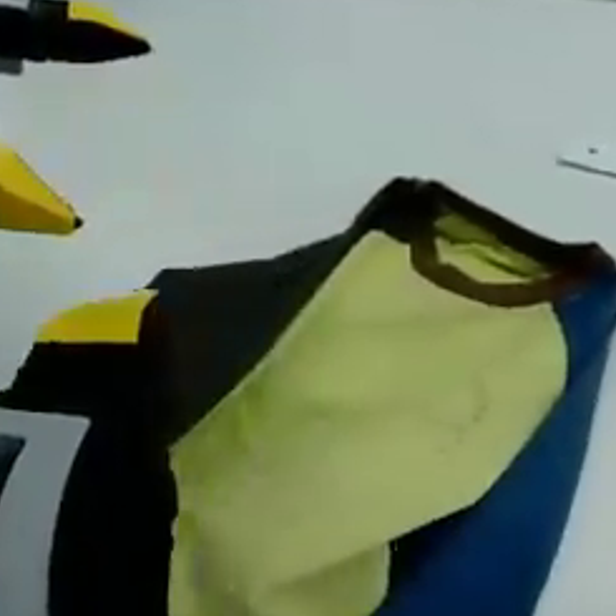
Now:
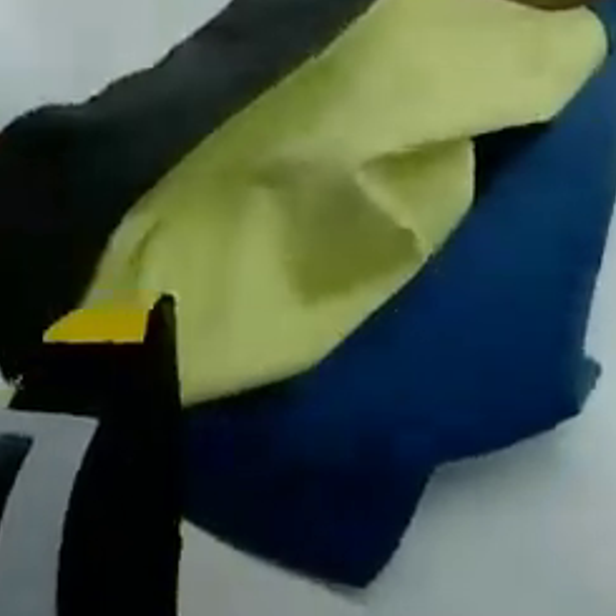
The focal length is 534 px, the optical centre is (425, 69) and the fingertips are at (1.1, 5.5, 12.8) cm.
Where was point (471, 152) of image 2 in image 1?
[387, 554]
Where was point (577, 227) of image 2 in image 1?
[501, 612]
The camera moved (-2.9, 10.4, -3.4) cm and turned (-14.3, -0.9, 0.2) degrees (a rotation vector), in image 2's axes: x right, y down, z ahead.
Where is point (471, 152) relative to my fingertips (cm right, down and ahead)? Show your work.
Match in image 1: (387, 554)
Lens distortion: too large to triangulate
Estimated depth ≈ 20.7 cm
Right of the camera = (x - centre x) · depth / focal length = (471 - 425) · 20.7 / 534 = 1.8 cm
Down from the camera = (y - centre y) · depth / focal length = (152 - 69) · 20.7 / 534 = 3.2 cm
Offset = (right, down, depth) - fingertips = (1.8, 3.2, 20.7) - (1.1, 5.5, 12.8) = (0.7, -2.3, 7.9) cm
Between the fingers? no
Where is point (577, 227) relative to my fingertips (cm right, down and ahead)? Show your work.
Match in image 1: (501, 612)
Lens distortion: too large to triangulate
Estimated depth ≈ 20.0 cm
Right of the camera ≈ 6.1 cm
Down from the camera ≈ 6.3 cm
Offset = (right, down, depth) - fingertips = (6.1, 6.3, 20.0) - (1.1, 5.5, 12.8) = (5.0, 0.8, 7.2) cm
Between the fingers? no
